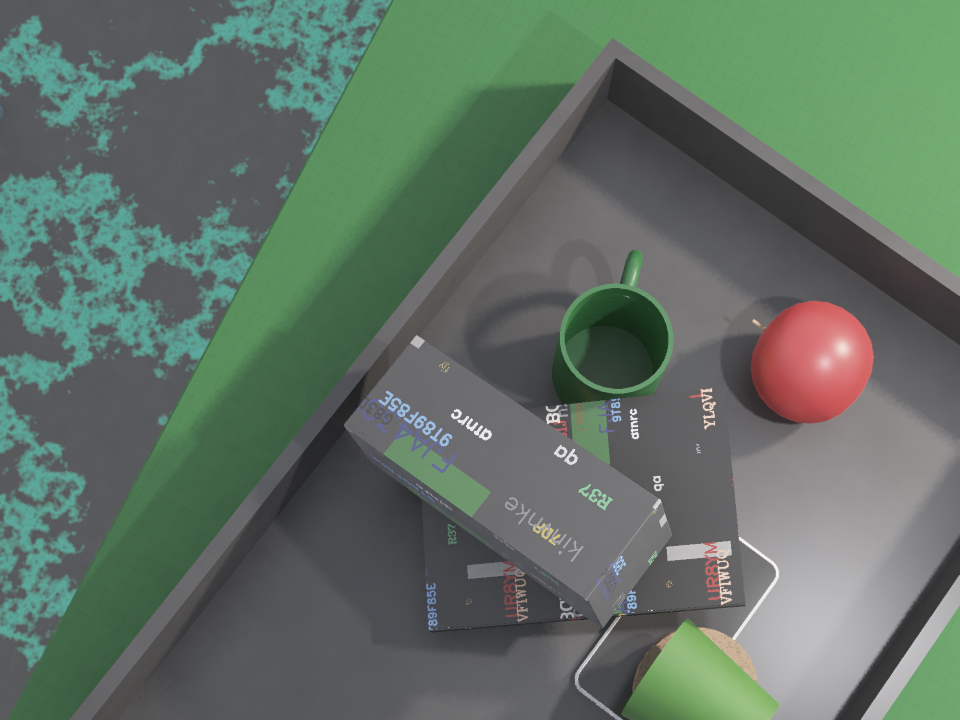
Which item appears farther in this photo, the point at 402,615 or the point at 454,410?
the point at 402,615

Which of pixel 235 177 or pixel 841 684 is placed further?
pixel 235 177

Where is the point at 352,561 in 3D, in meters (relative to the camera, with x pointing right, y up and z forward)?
(-0.086, -0.135, 1.163)

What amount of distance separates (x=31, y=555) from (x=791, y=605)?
3.689ft

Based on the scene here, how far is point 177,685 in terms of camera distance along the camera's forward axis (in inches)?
44.94

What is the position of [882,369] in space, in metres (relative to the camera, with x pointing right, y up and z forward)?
(0.279, -0.007, 1.200)

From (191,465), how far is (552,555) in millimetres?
297

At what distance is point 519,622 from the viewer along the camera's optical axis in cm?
109.0

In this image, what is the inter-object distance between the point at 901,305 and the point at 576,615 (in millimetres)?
333

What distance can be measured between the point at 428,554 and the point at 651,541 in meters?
0.155

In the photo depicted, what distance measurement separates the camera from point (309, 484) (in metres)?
1.175

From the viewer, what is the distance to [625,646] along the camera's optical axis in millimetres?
1143

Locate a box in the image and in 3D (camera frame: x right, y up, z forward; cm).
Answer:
(511, 480), at (1.9, -7.2, 103.2)

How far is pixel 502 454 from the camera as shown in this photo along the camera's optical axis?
1040 millimetres

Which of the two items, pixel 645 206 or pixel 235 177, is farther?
pixel 235 177

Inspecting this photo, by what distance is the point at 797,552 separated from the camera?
3.832 ft

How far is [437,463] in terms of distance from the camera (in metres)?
1.046

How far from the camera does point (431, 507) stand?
111.9cm
